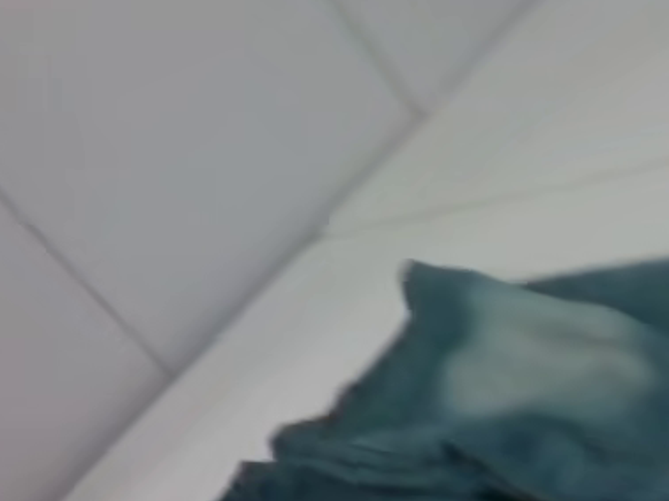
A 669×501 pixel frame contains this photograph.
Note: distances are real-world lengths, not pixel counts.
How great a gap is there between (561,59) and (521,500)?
62.2cm

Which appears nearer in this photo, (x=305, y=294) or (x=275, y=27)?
(x=305, y=294)

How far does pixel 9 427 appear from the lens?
96.7 centimetres

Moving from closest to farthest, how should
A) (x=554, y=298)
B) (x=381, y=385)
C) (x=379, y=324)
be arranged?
(x=554, y=298), (x=381, y=385), (x=379, y=324)

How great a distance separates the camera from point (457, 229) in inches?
32.87

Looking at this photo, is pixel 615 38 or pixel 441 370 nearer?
pixel 441 370

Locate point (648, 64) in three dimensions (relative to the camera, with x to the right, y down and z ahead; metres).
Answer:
(0.248, -0.147, 0.837)

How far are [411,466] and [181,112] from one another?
595 millimetres

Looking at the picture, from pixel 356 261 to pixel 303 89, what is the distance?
25.0 cm

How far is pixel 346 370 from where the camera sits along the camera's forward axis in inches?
29.86

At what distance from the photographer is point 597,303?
54.5cm

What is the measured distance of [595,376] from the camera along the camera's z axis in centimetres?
51.5

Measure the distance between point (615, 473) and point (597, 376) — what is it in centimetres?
9.9

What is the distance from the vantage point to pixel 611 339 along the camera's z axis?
51.7cm

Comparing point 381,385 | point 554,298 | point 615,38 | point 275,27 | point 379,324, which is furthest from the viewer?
point 275,27

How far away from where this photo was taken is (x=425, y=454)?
1.687 ft

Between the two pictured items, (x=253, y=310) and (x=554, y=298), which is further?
(x=253, y=310)

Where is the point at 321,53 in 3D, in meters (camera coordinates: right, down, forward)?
(-0.014, -0.206, 1.114)

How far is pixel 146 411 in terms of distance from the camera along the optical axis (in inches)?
40.55

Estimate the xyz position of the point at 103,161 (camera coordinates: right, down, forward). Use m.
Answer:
(-0.216, -0.083, 1.008)

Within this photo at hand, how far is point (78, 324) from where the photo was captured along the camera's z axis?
99.7 centimetres

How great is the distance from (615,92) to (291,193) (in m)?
0.380

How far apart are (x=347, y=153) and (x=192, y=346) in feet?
0.854
